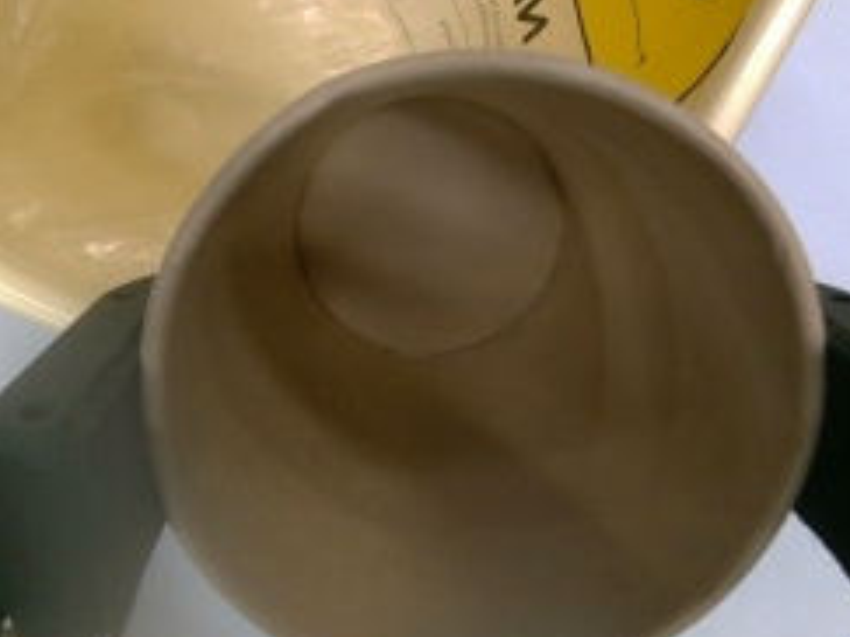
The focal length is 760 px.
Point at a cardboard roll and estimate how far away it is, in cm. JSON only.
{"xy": [480, 348], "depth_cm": 15.2}
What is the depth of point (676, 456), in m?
0.090
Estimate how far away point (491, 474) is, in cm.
10.8
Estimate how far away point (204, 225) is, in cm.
6.9
